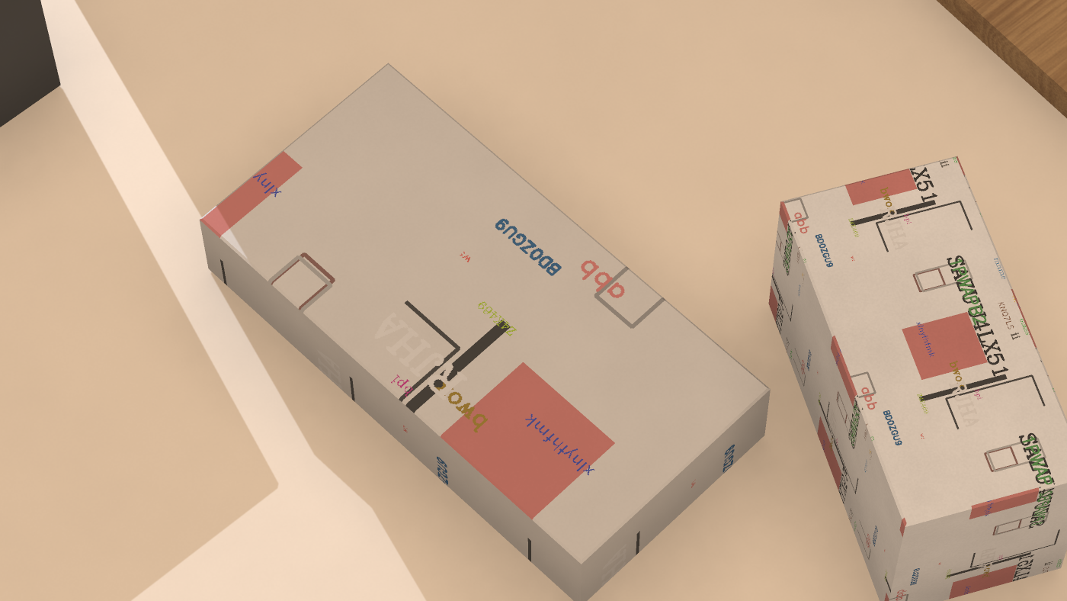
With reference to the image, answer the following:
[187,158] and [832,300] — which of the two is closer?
[832,300]

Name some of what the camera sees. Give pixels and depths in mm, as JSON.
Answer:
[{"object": "box", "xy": [485, 331], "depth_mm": 1133}]

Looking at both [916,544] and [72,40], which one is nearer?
[916,544]

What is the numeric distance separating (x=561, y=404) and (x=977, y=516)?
147mm

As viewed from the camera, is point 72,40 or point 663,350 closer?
point 663,350

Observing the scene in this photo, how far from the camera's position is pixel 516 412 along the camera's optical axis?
111.8 cm

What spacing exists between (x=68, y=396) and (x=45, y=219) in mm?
73

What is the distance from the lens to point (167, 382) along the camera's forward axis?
116.5cm

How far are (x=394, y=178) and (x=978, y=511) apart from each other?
0.791 feet

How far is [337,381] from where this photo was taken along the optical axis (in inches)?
45.67

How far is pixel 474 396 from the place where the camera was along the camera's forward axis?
112.1 centimetres

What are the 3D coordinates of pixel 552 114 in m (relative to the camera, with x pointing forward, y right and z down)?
(1.218, 0.007, -0.068)

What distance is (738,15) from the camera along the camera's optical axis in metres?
1.238

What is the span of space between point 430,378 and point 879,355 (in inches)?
6.00

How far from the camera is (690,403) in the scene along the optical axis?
1119mm

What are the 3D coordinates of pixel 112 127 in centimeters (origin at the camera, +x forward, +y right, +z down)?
(121.6, -15.4, -6.3)

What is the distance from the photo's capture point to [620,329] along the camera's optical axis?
1.133 meters

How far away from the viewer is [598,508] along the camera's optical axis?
3.612 ft
